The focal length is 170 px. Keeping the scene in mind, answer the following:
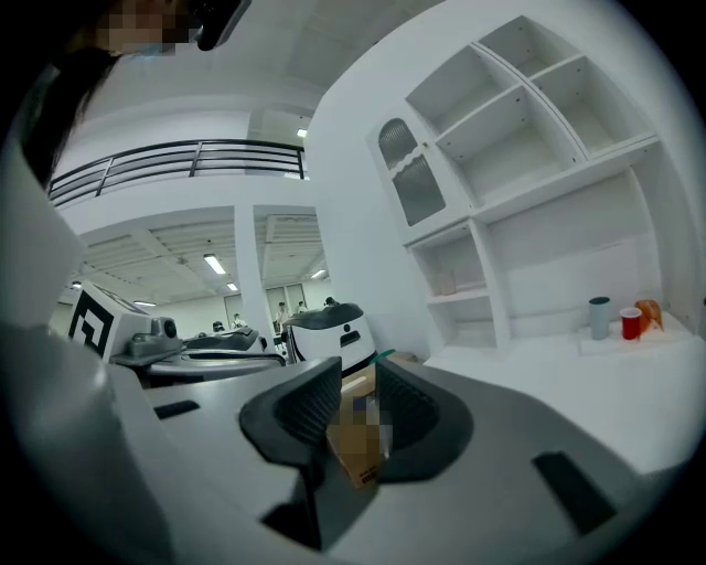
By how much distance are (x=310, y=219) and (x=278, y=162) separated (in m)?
1.05

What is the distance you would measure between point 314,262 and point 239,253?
10.231 ft

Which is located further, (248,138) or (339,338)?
(248,138)

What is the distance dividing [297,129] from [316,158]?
1.13 meters

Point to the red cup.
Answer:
(629, 323)

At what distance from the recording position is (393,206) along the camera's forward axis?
68.8 centimetres

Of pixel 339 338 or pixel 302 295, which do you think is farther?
pixel 302 295

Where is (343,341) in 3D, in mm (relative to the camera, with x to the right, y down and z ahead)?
(-73, 390, 1025)

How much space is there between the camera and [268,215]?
2002 millimetres

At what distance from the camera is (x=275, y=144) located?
2108 millimetres

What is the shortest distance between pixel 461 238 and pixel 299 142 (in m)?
3.12

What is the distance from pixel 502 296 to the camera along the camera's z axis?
19.37 inches

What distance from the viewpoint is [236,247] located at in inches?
58.12

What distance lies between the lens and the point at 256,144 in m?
1.97

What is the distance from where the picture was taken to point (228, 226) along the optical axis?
7.078 feet

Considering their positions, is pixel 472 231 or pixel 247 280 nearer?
pixel 472 231

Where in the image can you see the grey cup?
(598, 317)

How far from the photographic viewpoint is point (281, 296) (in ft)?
15.37

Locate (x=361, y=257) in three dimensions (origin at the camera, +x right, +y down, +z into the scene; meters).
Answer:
(0.051, -0.186, 1.359)
